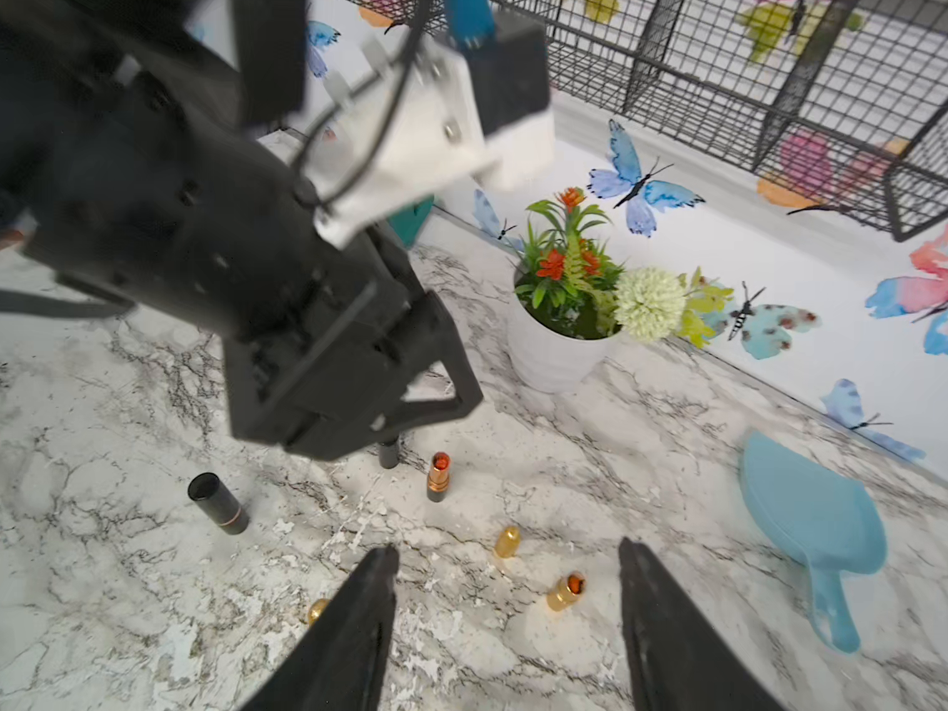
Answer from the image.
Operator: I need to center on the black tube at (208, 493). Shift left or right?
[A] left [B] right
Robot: [A]
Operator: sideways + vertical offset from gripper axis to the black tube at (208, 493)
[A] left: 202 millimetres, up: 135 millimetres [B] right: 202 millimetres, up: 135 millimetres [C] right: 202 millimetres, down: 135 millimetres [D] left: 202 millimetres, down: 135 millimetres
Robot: [D]
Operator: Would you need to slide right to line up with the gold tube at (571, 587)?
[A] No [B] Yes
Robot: [B]
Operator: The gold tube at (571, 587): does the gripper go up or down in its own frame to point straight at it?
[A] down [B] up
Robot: [A]
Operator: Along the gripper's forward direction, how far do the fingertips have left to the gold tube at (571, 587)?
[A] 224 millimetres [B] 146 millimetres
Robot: [B]
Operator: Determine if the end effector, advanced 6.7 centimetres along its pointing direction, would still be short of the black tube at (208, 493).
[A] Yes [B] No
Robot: [A]
